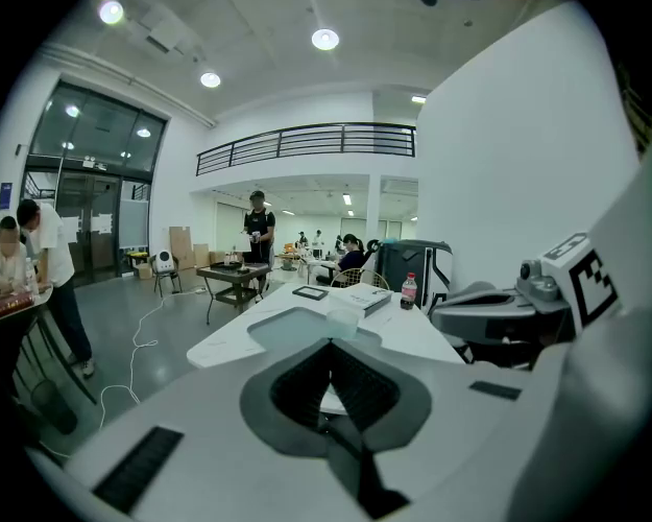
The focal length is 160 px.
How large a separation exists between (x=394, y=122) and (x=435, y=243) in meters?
3.537

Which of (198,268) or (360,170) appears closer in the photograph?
(198,268)

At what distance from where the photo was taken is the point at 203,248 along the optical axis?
14.834 ft

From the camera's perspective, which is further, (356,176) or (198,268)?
(356,176)

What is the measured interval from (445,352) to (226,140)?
593.8 cm

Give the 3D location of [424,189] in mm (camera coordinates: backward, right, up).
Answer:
(-2338, 1704, 1249)

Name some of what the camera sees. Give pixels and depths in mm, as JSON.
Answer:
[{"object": "cup", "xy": [345, 318], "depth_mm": 363}, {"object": "tray", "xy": [285, 325], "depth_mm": 487}]

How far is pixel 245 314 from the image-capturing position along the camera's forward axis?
52.6 centimetres

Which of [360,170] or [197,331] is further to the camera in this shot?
[360,170]

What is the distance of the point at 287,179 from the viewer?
10.995ft

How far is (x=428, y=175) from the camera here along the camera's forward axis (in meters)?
2.119

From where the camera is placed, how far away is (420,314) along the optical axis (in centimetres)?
57.4

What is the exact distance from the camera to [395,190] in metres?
3.593

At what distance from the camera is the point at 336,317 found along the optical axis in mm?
365

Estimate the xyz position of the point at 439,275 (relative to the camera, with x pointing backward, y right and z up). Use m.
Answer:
(-1.306, 1.085, -0.136)

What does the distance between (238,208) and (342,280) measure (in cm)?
597.8

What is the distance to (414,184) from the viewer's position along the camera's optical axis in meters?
3.016

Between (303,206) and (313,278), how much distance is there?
13.261 ft
